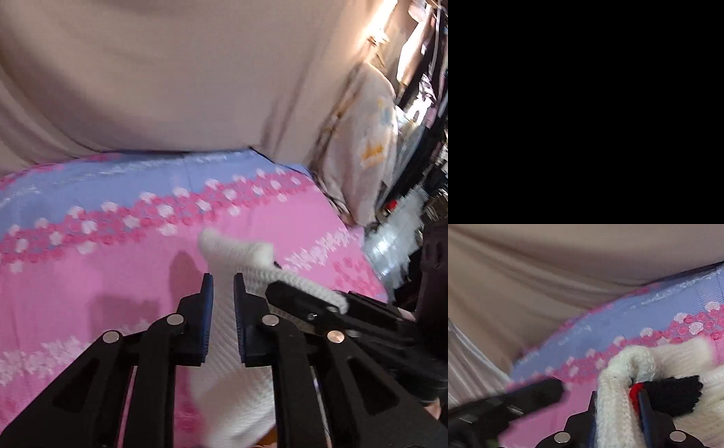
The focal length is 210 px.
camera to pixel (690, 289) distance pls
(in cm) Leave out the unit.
52.4
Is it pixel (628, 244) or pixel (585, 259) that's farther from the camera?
pixel (585, 259)
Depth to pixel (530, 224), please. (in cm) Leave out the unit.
50.4
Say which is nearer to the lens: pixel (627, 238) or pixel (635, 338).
pixel (627, 238)
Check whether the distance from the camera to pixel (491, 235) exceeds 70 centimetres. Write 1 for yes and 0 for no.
0
